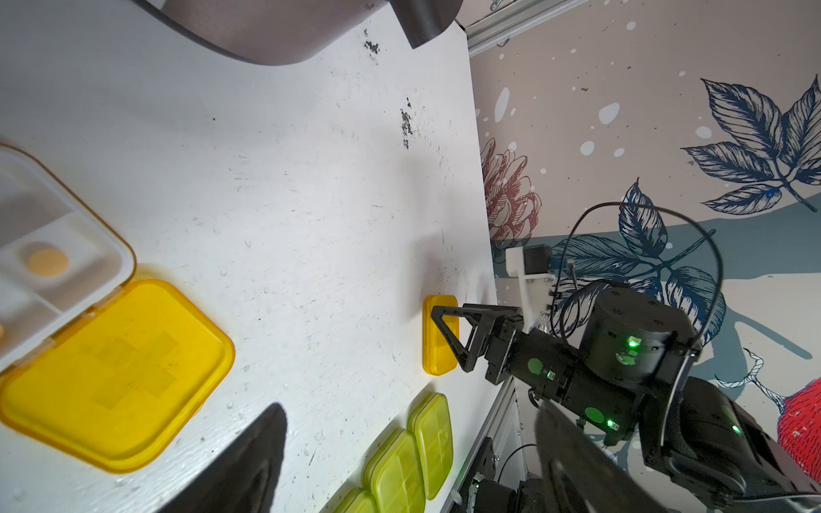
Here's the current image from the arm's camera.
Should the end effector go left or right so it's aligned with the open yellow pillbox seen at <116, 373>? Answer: left
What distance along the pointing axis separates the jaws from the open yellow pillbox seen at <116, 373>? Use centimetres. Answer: 3.9
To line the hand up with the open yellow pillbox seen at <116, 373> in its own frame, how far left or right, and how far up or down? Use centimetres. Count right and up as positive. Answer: (-14.5, -2.7)
